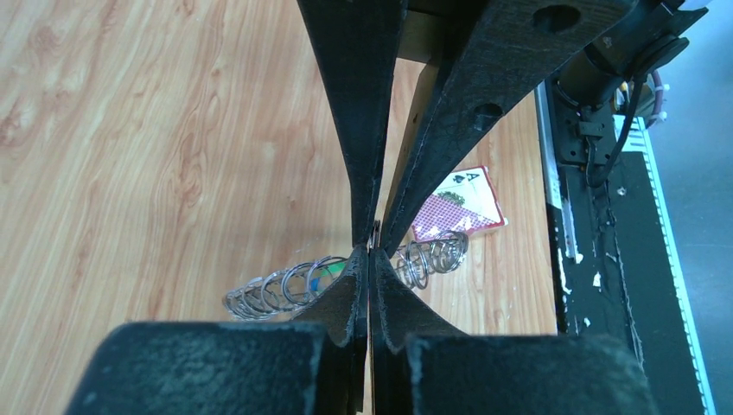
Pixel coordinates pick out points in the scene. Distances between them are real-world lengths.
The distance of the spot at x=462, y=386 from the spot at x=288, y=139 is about 0.387 m.
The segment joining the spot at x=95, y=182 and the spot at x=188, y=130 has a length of 0.100 m.
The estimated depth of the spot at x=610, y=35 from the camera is 0.335 m.
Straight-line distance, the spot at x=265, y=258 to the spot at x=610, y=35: 0.376 m.
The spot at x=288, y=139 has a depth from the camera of 0.394 m.
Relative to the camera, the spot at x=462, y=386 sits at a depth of 0.031 m.
